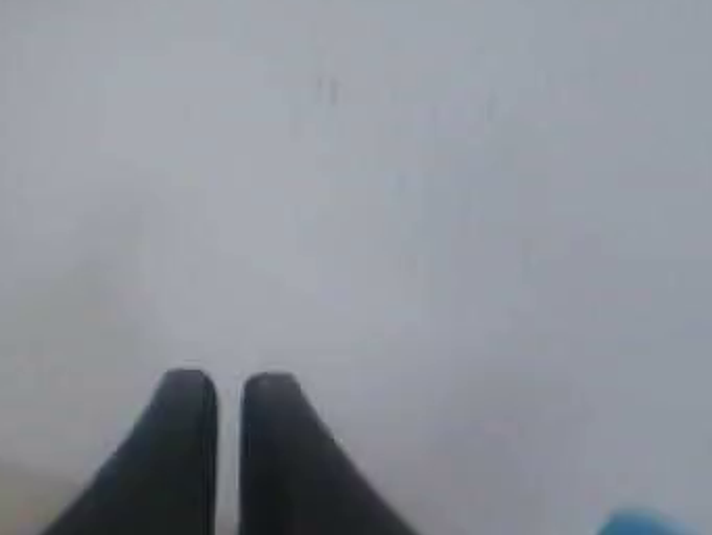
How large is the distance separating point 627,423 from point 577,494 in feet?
0.195

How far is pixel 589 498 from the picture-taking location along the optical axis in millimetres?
716

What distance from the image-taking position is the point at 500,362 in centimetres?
68.5

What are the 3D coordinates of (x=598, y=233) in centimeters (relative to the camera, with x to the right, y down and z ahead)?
(14.7, -2.2, 64.9)

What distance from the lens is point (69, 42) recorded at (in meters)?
0.580

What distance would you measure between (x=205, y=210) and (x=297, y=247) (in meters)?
0.063

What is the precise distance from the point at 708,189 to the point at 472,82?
15.5cm

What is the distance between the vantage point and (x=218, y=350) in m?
0.658

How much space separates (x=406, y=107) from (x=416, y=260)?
9.8 cm

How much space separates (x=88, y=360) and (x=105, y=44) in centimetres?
20.1

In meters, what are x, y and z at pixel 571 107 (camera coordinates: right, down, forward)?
(0.128, -0.096, 0.630)

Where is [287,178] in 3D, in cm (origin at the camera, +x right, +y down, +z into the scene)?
(-4.2, -5.5, 62.9)

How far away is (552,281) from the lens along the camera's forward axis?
66.1cm

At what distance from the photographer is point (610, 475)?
71.1 cm

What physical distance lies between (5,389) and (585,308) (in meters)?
0.370

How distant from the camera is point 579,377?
0.685 metres

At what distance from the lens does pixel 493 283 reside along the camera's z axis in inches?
26.31

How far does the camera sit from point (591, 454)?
0.706 m
